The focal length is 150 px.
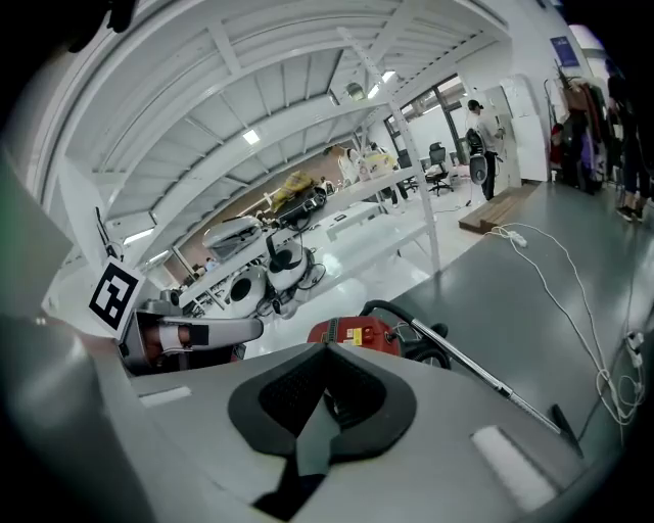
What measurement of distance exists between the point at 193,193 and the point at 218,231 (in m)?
0.35

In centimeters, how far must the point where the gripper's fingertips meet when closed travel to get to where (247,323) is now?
8.6

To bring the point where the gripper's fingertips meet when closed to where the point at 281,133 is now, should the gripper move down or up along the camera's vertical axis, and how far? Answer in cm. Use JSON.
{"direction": "up", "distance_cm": 64.4}

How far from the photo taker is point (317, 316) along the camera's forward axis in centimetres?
139.9

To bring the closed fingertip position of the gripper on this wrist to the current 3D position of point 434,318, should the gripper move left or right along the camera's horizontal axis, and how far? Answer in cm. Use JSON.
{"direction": "right", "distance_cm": 61.6}

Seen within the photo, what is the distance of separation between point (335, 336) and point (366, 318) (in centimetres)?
13.1

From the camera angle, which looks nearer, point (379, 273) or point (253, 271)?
point (253, 271)

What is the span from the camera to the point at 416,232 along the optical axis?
88.4cm

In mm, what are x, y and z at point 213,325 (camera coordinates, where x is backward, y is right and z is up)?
(-123, -110, -59)

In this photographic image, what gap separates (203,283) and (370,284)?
129.7 centimetres

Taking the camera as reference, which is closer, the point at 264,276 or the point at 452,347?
the point at 452,347

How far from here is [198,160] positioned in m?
0.90

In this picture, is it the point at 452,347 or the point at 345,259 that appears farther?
the point at 345,259

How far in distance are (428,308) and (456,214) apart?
2.21 m

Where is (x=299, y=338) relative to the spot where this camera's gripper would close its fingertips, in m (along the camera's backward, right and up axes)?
(-1.145, -0.231, -0.589)

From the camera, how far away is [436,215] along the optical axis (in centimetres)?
229.1

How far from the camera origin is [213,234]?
2.860 ft

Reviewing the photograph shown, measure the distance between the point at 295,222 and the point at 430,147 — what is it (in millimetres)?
4206

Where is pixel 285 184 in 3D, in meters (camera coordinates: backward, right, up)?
(-0.692, -0.205, 0.394)

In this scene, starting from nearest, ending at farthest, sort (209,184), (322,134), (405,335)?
1. (209,184)
2. (405,335)
3. (322,134)

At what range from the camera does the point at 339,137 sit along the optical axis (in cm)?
107.2

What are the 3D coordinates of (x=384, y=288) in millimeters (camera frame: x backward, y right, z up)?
(-1271, 492, -206)

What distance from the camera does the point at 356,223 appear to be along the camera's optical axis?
1462mm

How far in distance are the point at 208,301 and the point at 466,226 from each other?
6.15 metres

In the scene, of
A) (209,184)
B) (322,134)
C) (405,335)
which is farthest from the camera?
(322,134)

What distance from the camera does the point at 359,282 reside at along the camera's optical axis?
4.965ft

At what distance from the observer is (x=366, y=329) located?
449mm
